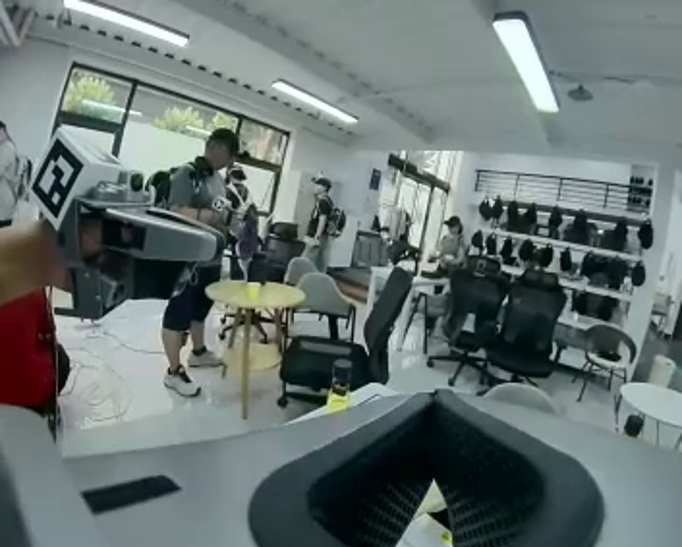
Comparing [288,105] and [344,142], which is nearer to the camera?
[288,105]

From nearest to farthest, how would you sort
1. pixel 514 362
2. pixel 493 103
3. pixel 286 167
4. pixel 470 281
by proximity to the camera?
pixel 514 362 < pixel 470 281 < pixel 493 103 < pixel 286 167

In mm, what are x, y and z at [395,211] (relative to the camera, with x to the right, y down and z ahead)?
(991, -1173, 5397)

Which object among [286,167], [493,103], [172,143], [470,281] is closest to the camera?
[470,281]

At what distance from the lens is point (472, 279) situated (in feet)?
7.182

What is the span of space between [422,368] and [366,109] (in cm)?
345.0

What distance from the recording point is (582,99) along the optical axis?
144.3 centimetres

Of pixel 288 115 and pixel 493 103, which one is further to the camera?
pixel 288 115

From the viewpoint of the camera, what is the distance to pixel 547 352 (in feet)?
6.425

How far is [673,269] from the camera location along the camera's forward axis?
2.825 m

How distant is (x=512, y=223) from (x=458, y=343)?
1.594m

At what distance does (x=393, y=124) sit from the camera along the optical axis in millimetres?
3958

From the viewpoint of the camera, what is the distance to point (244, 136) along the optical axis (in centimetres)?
465.9

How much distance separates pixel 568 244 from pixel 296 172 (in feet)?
13.558

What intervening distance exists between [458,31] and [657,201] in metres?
2.833

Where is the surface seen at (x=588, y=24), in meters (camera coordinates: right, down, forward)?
(1.491, -1.681, 1.053)

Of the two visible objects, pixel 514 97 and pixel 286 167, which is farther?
pixel 286 167

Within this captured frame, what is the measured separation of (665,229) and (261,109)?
226.88 inches

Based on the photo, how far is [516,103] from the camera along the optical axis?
8.078 ft

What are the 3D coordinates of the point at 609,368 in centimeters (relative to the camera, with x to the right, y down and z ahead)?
(224.7, 90.9, 178.3)

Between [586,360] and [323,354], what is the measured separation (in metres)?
2.401

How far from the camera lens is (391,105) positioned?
3558 millimetres

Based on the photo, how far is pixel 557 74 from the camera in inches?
66.40
